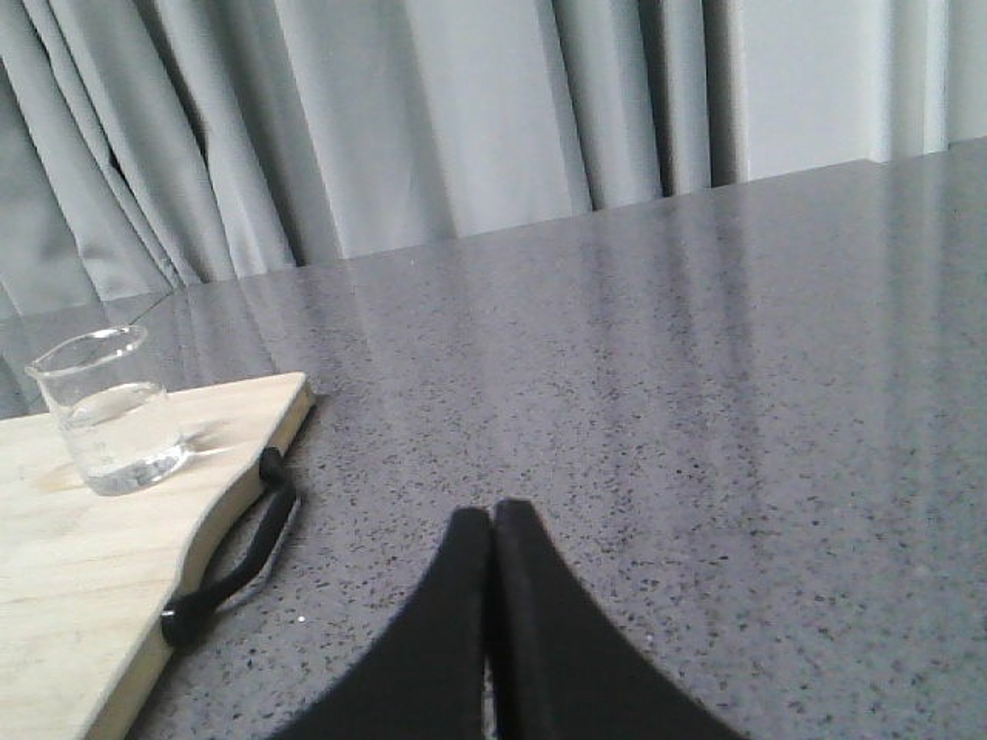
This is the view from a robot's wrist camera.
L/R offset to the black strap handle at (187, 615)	Left 4.0 inches.
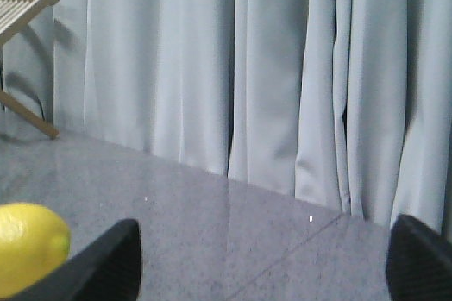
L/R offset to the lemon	Left 6.4 inches.
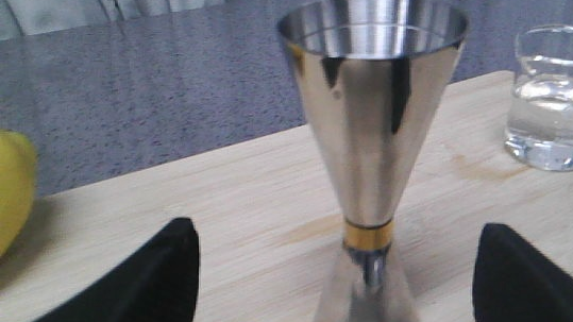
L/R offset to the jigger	Right 0.3 inches.
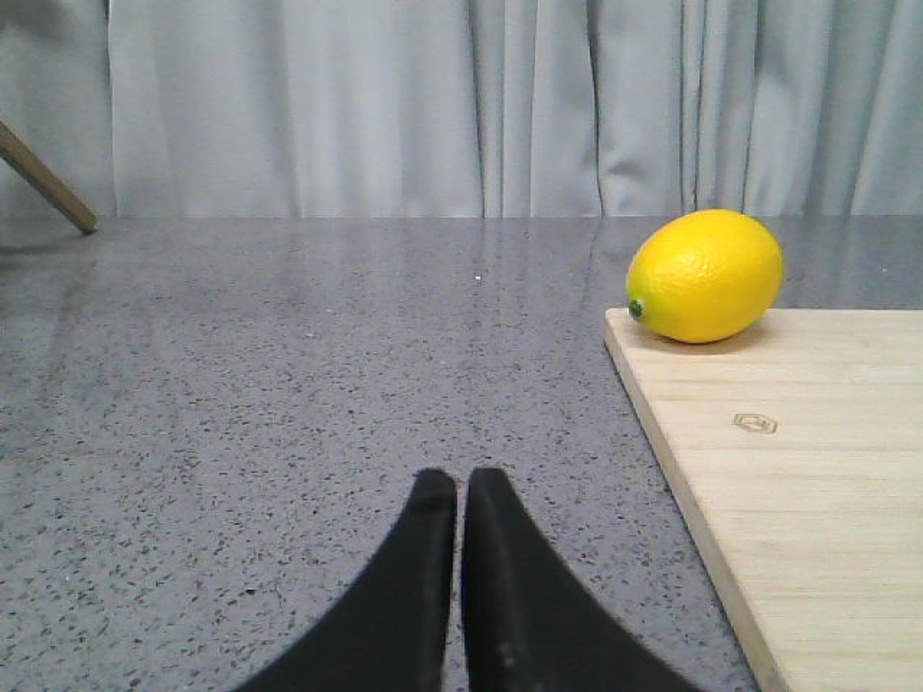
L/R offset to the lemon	Right 4.8 inches.
